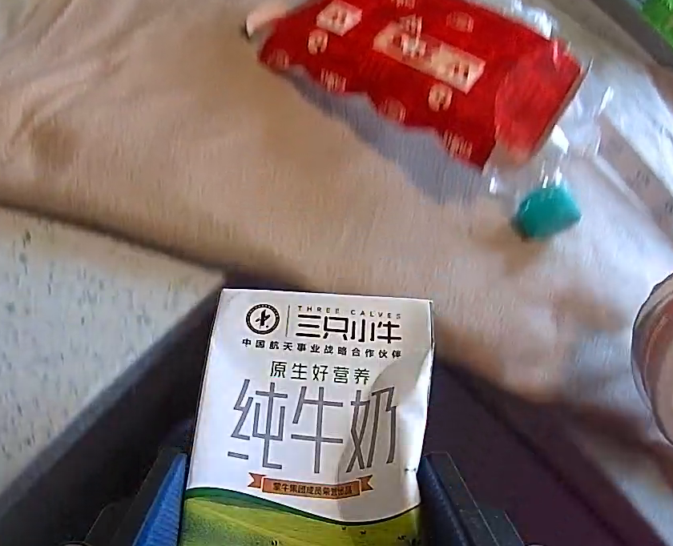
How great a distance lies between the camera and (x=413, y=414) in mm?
113

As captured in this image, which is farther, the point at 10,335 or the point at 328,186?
the point at 328,186

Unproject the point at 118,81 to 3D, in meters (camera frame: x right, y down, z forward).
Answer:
(-0.105, -0.099, 0.216)

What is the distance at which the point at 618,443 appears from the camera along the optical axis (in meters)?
0.240

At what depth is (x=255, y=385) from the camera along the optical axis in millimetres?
116

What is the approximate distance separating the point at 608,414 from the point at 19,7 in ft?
1.397

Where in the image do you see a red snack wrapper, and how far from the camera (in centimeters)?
(420, 59), 22.0 centimeters

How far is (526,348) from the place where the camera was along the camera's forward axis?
23.0cm

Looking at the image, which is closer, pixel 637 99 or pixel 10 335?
pixel 10 335

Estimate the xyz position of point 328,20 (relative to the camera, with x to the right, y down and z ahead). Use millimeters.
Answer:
(-2, -133, 236)

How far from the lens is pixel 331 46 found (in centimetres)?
23.3

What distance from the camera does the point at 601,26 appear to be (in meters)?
0.549

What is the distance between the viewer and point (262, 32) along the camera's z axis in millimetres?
260

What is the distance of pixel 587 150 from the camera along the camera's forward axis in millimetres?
328

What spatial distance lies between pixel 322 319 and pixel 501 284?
14.0cm

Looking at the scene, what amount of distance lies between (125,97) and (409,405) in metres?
0.193

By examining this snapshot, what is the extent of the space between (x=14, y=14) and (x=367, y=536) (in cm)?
33.5

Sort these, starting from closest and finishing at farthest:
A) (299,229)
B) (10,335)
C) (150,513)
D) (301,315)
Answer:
(150,513)
(301,315)
(10,335)
(299,229)
